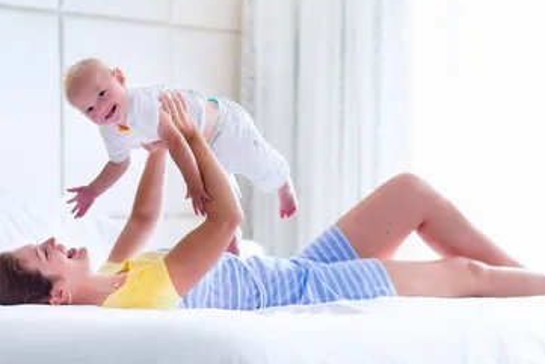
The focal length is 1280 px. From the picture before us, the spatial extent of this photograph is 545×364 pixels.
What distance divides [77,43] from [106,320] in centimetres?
254

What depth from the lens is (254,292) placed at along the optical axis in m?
2.86

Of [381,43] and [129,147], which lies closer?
[129,147]

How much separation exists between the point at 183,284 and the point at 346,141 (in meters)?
2.82

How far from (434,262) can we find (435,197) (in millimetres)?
195

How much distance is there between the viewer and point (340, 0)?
5.31 meters

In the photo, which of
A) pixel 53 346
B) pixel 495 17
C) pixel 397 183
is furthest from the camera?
pixel 495 17

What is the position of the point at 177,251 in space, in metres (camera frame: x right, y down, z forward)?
(-0.19, 0.14, 2.55)

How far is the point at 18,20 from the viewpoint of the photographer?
4343 millimetres

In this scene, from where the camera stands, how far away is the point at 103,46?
4.71 meters

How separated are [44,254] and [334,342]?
0.72 meters

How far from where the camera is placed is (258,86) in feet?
17.9

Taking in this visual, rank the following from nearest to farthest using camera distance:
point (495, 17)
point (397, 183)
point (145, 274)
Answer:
point (145, 274) < point (397, 183) < point (495, 17)

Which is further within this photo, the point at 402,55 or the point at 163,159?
the point at 402,55

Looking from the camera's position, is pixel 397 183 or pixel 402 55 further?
pixel 402 55

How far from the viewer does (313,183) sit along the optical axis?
5.36 m

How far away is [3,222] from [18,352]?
1.60 meters

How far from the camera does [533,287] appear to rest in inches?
121

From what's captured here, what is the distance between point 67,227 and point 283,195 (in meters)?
0.71

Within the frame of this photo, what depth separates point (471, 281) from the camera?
10.0 ft

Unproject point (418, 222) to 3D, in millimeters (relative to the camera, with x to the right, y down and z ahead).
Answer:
(366, 102, 3196)

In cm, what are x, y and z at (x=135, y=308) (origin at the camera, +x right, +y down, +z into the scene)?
(-27, 25, 250)

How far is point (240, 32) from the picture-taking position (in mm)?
5525
